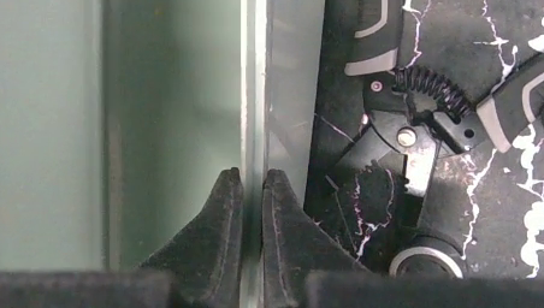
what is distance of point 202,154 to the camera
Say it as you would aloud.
Twenty-six centimetres.
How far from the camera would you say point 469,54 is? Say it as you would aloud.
Twenty centimetres.
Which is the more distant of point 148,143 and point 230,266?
Point 148,143.
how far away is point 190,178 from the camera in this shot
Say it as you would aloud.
Twenty-six centimetres.
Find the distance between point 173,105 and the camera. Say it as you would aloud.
Twenty-five centimetres.
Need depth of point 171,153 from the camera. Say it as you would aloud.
Twenty-six centimetres.
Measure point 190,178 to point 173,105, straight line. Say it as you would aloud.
Four centimetres.
